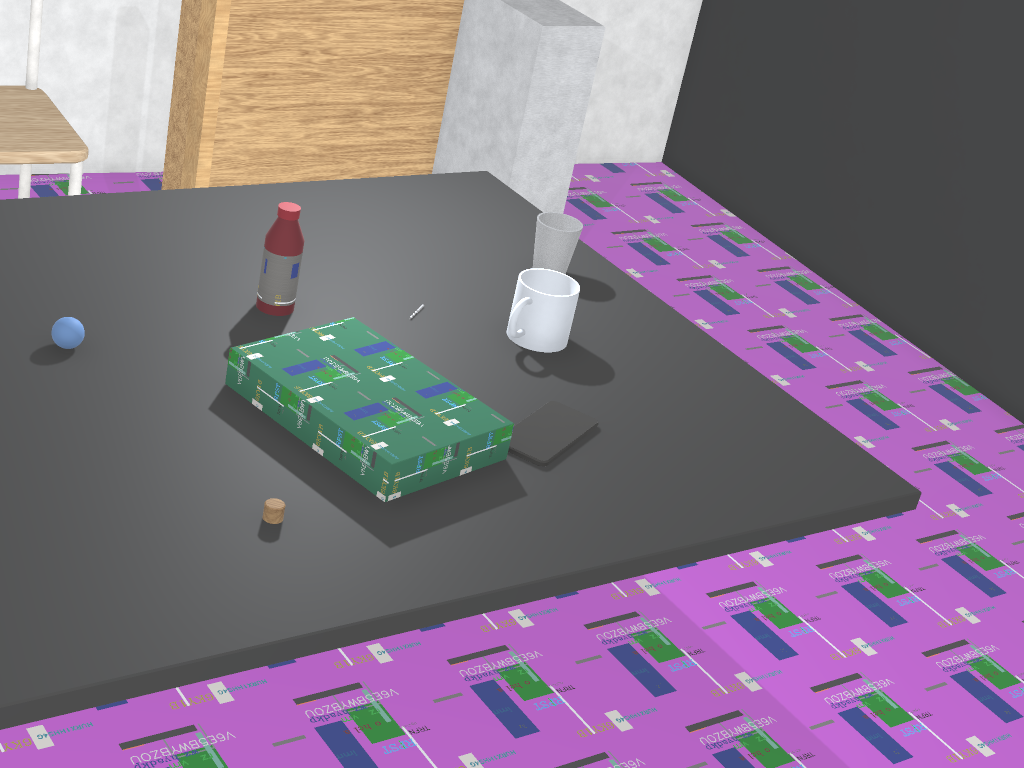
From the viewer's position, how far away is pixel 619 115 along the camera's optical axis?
576.2 centimetres

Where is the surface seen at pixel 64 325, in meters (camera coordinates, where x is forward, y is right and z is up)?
(2.083, -0.551, 0.072)

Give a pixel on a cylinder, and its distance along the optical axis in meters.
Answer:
(273, 511), 1.847 meters

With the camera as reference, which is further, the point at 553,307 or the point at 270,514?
the point at 553,307

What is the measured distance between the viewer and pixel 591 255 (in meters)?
2.697

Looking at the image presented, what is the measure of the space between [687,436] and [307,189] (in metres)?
0.829

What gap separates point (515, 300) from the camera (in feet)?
7.731

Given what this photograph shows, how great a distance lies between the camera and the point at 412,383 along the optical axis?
2093mm

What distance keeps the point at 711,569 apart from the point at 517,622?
53.2 cm

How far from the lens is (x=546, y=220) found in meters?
2.583

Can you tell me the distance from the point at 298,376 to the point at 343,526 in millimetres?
250

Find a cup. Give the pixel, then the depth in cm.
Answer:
(555, 240), 253.5 cm

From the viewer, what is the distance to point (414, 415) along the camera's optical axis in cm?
202.4

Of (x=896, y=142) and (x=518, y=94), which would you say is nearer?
(x=518, y=94)

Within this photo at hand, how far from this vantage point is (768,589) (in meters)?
3.662

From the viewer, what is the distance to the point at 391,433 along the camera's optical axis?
6.482 feet

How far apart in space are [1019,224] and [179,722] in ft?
9.112

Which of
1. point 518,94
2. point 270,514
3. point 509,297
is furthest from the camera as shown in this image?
point 518,94

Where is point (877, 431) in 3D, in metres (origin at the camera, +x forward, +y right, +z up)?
(4.436, 0.959, -0.125)
